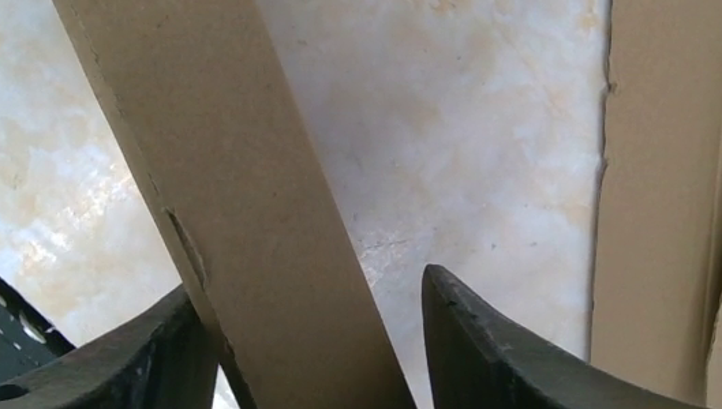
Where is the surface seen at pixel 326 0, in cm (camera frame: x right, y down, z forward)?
(-1.4, -8.1, 23.2)

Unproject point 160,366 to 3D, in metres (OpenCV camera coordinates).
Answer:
(-0.030, 0.024, 0.087)

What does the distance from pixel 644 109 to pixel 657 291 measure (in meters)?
0.082

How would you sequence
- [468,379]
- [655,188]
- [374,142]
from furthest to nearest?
[655,188]
[374,142]
[468,379]

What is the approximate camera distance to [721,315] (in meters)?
0.266

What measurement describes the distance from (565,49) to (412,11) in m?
0.068

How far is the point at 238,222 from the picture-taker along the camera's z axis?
0.104 meters

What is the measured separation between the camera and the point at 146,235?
23.4cm

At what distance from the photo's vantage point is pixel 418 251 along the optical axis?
254 millimetres

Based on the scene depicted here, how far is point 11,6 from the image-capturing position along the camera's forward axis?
0.700 feet

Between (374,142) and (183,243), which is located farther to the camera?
(374,142)

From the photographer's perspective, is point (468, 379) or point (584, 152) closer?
point (468, 379)

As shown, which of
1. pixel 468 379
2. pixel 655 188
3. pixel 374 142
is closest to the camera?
pixel 468 379

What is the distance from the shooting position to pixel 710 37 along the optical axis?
25.8 centimetres

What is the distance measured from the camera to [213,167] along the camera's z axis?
10.2 cm

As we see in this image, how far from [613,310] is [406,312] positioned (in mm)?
95

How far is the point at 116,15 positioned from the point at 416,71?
16.3cm

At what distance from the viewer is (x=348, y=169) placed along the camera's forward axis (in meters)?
0.244

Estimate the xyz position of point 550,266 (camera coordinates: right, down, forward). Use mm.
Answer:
(84, 27, 265)

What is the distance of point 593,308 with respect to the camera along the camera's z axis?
0.879 ft

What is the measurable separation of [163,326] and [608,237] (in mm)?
217

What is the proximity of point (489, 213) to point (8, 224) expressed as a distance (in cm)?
19.5

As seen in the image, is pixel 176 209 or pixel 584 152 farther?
pixel 584 152
